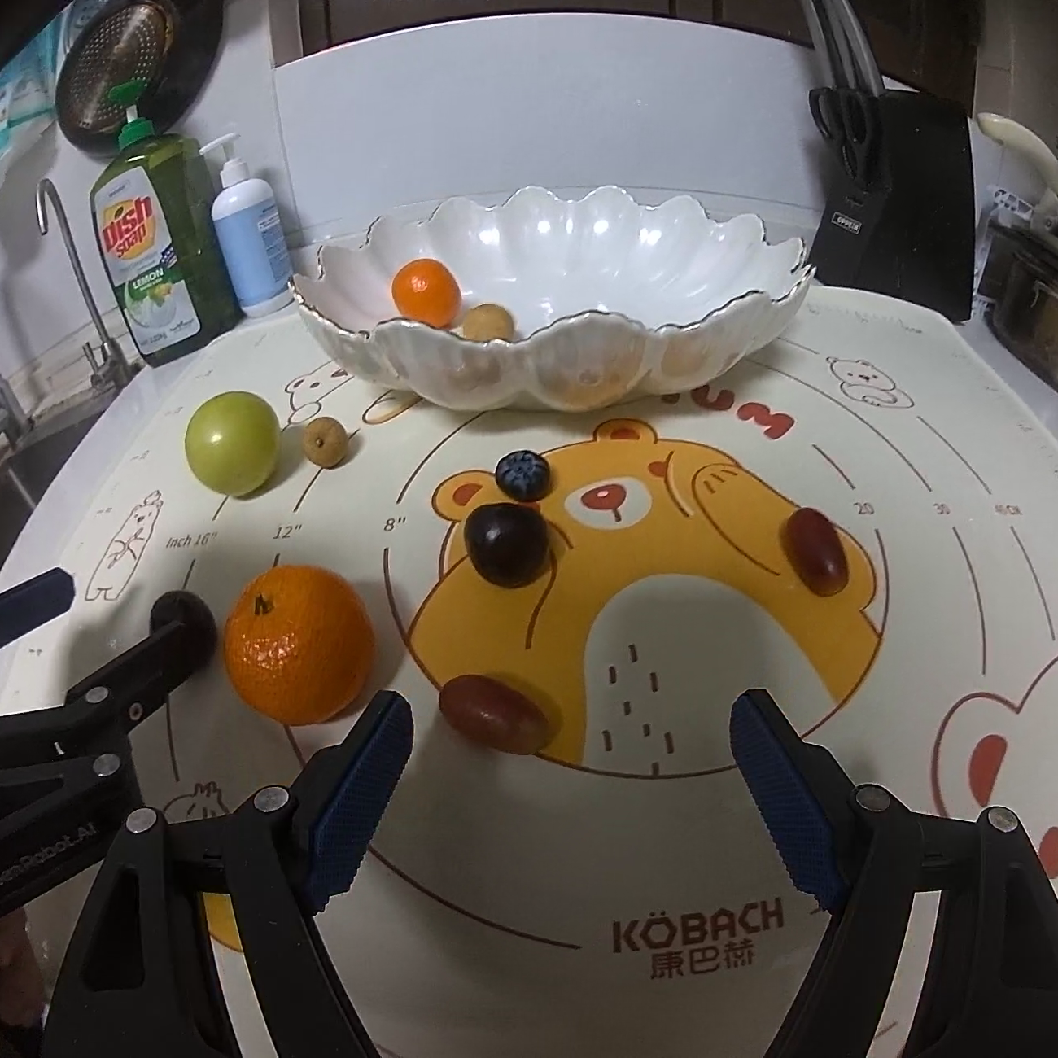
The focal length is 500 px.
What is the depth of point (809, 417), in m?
0.23
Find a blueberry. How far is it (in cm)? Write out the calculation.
Pixel: (524, 472)
Edges: (495, 476), (550, 476)
Apparent size = 550 − 495 = 55 px
Physical size ≈ 2.1 cm
Distance from the camera = focal length × physical size ÷ apparent size = 500 × 2.1 ÷ 55 = 19.1 cm
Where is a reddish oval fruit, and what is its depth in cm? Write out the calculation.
Pixel: (497, 718)
Edges: (441, 689), (548, 742)
Apparent size = √((548 − 441)² + (742 − 689)²) = 119 px
Physical size ≈ 3.2 cm
Distance from the camera = focal length × physical size ÷ apparent size = 500 × 3.2 ÷ 119 = 13.4 cm
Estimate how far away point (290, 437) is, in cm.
22.9
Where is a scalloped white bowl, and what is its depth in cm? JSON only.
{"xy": [628, 299], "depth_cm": 30.1}
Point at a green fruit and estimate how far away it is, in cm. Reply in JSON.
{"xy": [230, 442], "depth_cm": 17.4}
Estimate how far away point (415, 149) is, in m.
0.32
